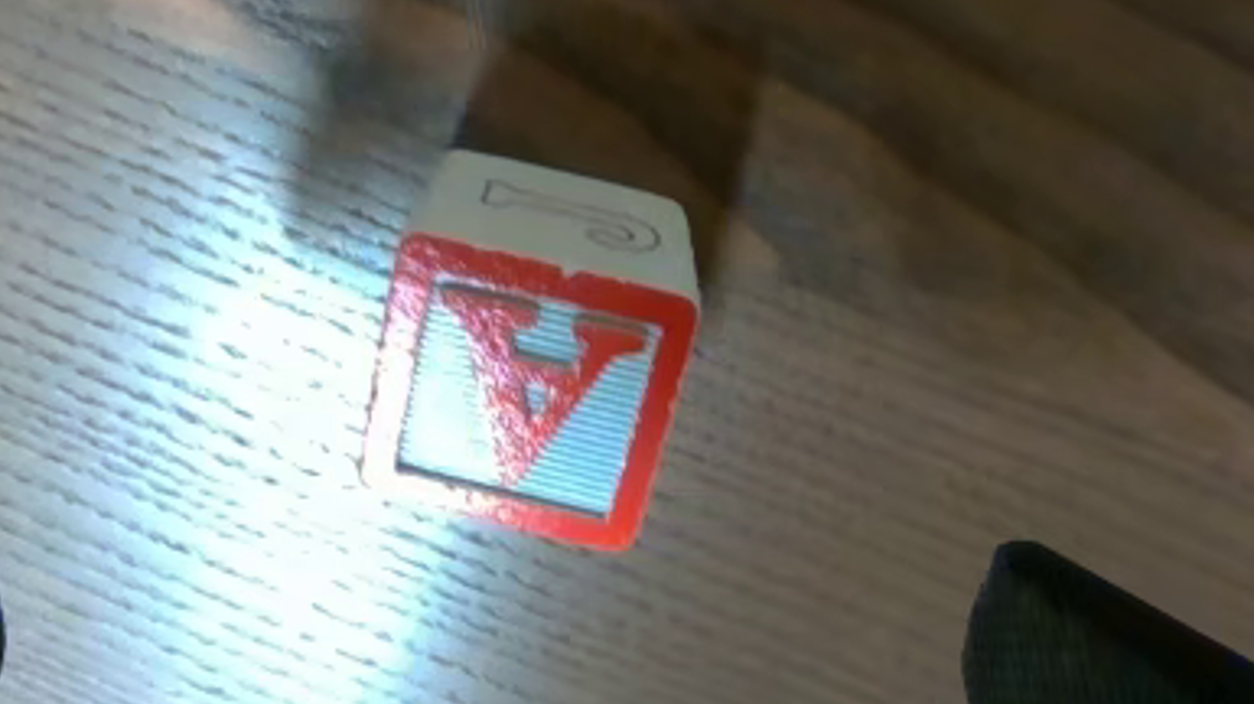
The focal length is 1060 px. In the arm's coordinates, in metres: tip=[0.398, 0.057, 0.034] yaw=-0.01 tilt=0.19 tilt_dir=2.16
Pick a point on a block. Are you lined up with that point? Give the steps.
Block: pixel (542, 301)
Where the gripper would land: (480, 508)
Offset right in the image ≈ 0.006 m
Offset up in the image ≈ 0.023 m
Image right, in the arm's axes = (cos(yaw), sin(yaw)) = (cos(-0.01), sin(-0.01)) = (1.000, -0.010)
Image up, in the arm's axes = (-sin(yaw), cos(yaw)) = (0.010, 1.000)
Move = offset right × image right + offset up × image up = 0.006 × (1.000, -0.010) + 0.023 × (0.010, 1.000) = (0.006, 0.023) m
New position = tip + move = (0.398, 0.057) + (0.006, 0.023) = (0.404, 0.080) m
Length of the move = √(0.006² + 0.023²) = 0.024 m
Lined up (within 0.02 m)? 0.024 ≥ 0.02, so no
